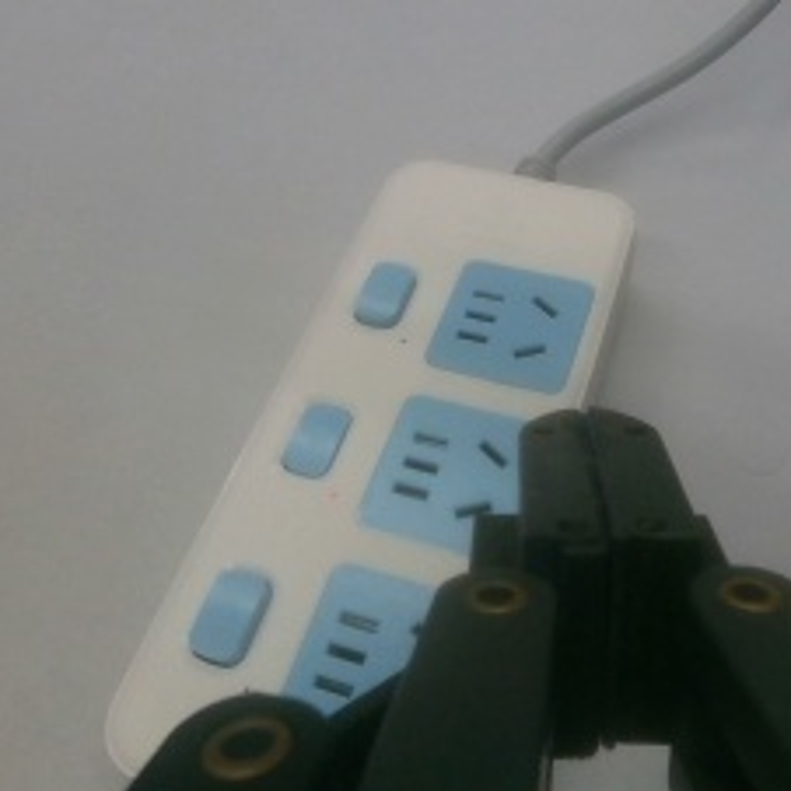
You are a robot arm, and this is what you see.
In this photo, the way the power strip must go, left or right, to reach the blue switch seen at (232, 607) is left.
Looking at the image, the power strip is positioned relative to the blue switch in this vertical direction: up.
